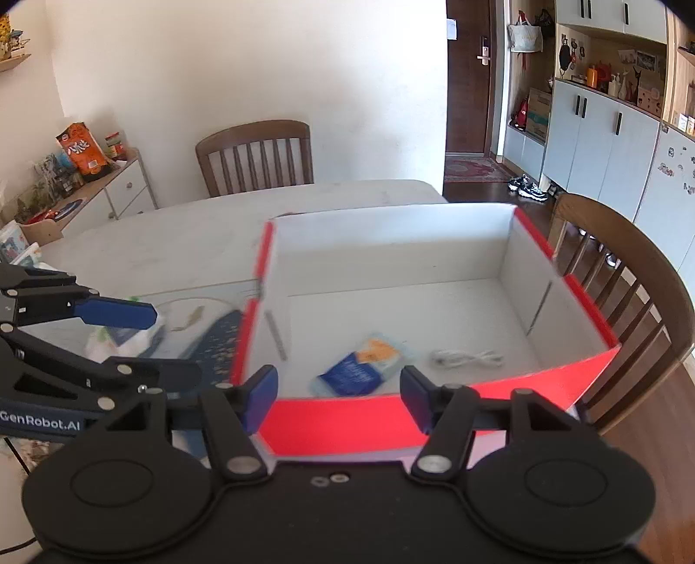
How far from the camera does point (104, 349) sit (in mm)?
300

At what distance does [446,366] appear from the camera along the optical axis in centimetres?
30.3

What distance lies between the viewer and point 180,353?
34.3 centimetres

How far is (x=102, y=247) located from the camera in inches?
21.98

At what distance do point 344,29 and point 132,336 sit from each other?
117.1 centimetres

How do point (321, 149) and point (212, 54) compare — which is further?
point (321, 149)

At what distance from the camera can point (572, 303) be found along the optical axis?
229mm

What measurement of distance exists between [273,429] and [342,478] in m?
0.17

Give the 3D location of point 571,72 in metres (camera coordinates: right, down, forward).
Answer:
(1.663, -1.629, 1.445)

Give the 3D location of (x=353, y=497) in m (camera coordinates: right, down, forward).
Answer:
(0.002, 0.035, 0.049)

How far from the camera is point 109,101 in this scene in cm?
88.5

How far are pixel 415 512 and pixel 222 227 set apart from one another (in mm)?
570

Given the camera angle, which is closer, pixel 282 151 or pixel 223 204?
pixel 223 204

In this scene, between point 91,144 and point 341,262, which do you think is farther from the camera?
point 91,144

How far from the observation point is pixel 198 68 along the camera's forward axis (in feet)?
2.94

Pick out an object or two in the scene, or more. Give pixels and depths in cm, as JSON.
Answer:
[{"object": "packet", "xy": [361, 368], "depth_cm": 29.5}]

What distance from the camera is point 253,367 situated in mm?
213

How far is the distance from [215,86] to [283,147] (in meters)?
0.38
